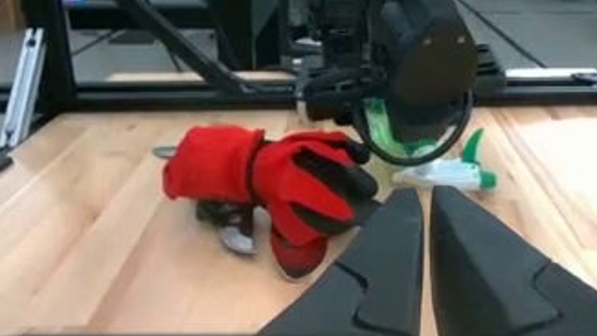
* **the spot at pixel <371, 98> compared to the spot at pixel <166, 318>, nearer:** The spot at pixel <166, 318>.
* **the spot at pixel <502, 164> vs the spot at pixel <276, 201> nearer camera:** The spot at pixel <276, 201>.
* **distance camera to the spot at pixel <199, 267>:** 45 cm.
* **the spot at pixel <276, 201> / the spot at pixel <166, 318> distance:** 11 cm.
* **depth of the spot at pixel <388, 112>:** 46 cm.
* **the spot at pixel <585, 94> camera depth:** 74 cm.
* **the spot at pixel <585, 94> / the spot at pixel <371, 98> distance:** 40 cm.
